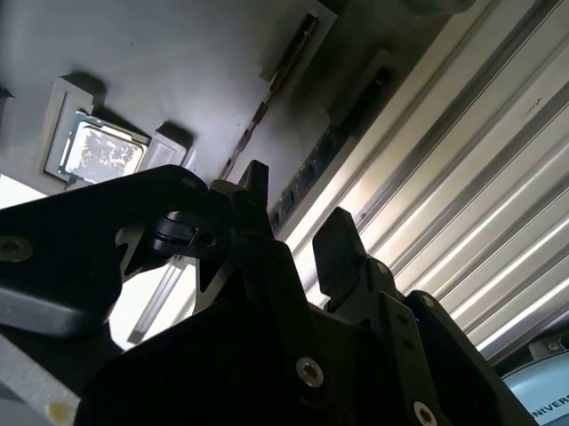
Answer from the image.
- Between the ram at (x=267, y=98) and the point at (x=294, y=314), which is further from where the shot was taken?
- the ram at (x=267, y=98)
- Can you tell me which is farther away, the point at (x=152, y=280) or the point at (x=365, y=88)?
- the point at (x=152, y=280)
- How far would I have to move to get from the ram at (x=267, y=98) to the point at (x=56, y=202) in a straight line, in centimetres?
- 11 cm
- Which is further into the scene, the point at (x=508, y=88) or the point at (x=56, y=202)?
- the point at (x=508, y=88)
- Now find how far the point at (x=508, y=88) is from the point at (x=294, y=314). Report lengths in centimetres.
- 17 cm
